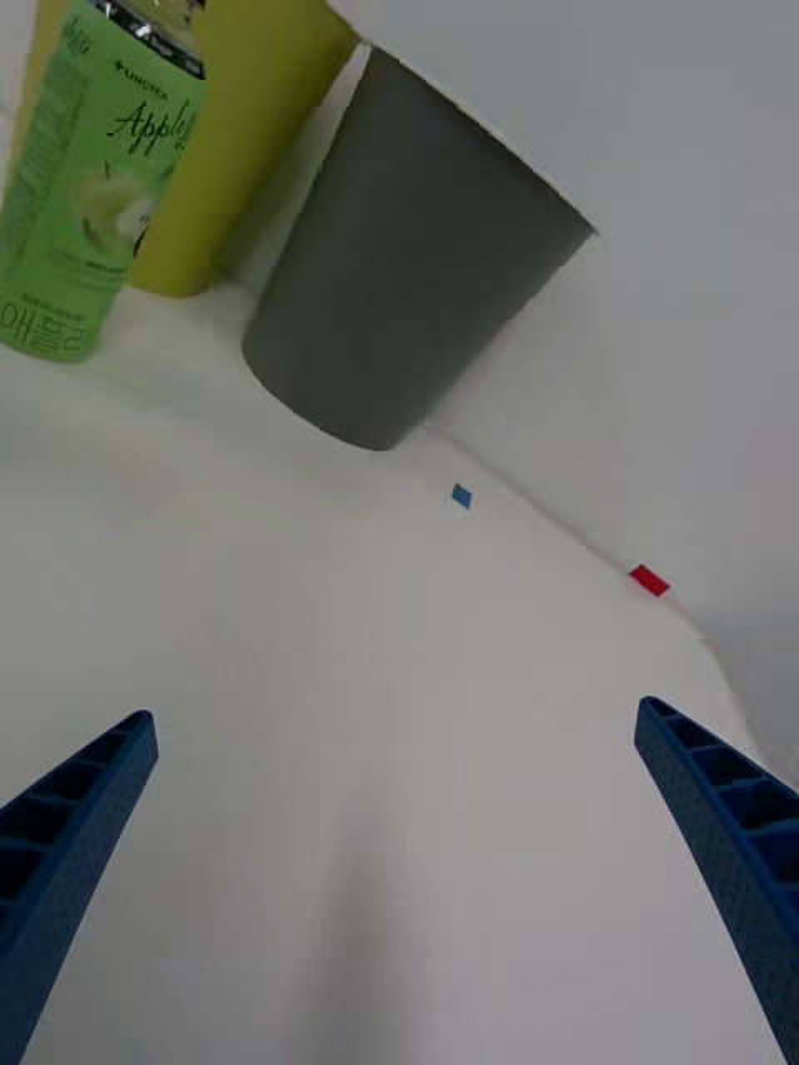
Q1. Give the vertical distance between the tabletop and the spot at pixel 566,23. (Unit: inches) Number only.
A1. 12.9

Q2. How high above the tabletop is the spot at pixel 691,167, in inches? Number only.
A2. 12.3

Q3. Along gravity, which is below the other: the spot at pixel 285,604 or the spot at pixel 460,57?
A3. spot at pixel 285,604

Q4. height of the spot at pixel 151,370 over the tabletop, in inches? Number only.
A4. 0.0

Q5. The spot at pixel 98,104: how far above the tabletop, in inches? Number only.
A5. 5.1

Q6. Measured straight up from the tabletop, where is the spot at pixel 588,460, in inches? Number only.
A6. 2.8

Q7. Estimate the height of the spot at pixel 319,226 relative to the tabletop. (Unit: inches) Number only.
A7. 4.7

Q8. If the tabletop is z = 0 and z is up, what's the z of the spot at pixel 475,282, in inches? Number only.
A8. 6.0

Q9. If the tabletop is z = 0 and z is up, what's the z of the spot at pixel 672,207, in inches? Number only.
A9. 11.1

